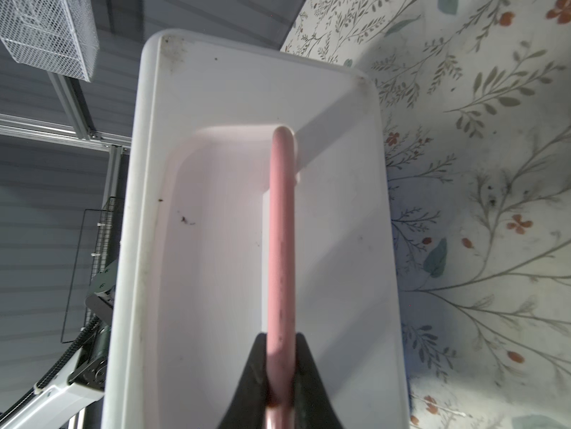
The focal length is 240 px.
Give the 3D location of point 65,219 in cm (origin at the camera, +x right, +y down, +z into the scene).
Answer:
(-68.2, 1.5, 73.4)

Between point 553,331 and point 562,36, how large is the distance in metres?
0.165

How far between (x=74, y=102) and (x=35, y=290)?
504 millimetres

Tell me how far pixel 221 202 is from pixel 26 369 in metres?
0.907

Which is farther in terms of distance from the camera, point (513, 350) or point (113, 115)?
point (113, 115)

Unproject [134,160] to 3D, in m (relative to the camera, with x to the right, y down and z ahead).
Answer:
(-0.067, -0.023, 0.106)

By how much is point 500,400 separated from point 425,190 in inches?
5.73

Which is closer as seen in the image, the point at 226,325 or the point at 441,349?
the point at 226,325

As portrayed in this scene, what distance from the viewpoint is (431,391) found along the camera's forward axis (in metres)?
0.202

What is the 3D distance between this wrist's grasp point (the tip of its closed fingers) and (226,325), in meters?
0.028

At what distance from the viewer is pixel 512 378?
0.158 meters

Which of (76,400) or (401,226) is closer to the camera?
(401,226)

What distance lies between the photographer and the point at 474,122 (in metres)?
0.184

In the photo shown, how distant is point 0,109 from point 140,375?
3.361 feet

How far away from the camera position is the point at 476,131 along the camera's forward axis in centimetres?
18.2

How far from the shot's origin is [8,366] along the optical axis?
609 millimetres

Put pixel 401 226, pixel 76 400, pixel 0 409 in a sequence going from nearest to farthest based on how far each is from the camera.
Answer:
pixel 401 226 → pixel 76 400 → pixel 0 409

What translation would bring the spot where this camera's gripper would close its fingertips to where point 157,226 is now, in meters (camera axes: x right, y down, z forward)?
(-0.054, -0.044, 0.010)

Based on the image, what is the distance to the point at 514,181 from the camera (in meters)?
0.162

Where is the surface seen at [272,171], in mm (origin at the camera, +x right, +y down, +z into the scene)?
(-5, -14, 80)

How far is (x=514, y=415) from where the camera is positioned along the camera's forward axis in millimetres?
157

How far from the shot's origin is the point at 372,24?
28.1 cm

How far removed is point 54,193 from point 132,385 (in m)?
0.928

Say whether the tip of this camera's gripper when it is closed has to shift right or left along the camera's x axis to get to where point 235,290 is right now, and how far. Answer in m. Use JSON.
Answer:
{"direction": "left", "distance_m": 0.021}

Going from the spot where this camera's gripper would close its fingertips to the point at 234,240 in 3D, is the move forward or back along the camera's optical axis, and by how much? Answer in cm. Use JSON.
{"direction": "forward", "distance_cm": 1.8}

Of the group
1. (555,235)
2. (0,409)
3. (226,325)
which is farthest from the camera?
(0,409)

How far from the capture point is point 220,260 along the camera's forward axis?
4.39 inches
